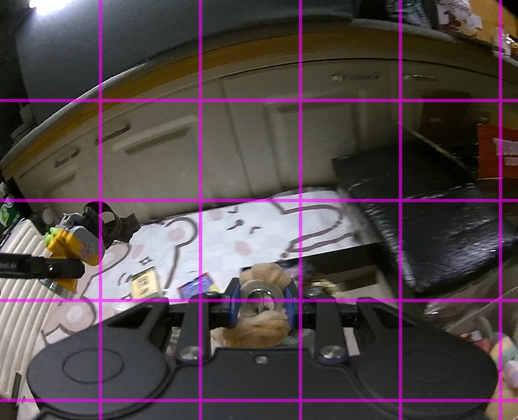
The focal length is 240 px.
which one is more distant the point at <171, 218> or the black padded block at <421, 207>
The point at <171, 218>
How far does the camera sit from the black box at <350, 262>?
Around 32.2 cm
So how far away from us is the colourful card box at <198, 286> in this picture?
Around 36.8 cm
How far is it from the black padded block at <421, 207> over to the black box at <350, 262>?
Around 14.8 cm
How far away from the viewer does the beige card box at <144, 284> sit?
Around 37.9 cm
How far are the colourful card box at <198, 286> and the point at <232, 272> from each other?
Around 6.4 cm
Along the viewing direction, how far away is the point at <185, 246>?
Around 48.2 cm
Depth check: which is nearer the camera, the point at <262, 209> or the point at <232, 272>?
The point at <232, 272>
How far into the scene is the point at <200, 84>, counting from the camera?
Around 39.7 cm
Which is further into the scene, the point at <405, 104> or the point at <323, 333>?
The point at <405, 104>
